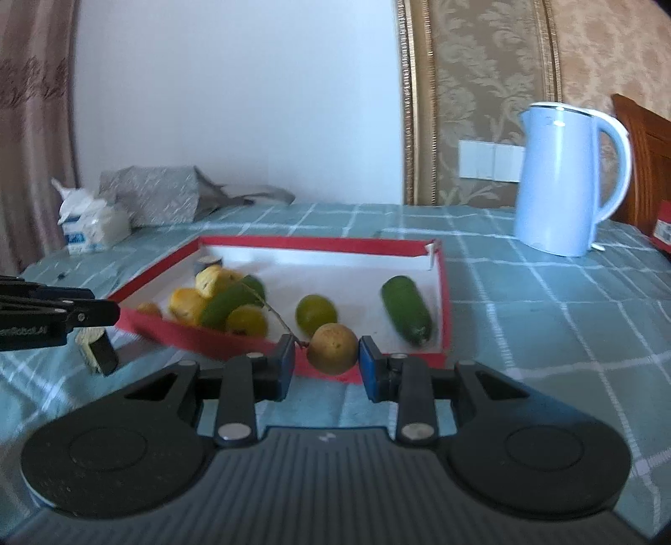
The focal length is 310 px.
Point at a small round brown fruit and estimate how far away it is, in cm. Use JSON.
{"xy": [334, 345], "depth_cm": 13.1}
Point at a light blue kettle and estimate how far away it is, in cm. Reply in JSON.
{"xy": [560, 211], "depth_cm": 36.5}
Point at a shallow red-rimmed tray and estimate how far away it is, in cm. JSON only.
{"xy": [348, 271], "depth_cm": 35.6}
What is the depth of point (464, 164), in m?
0.645
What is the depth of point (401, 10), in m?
0.516
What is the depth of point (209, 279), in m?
0.279
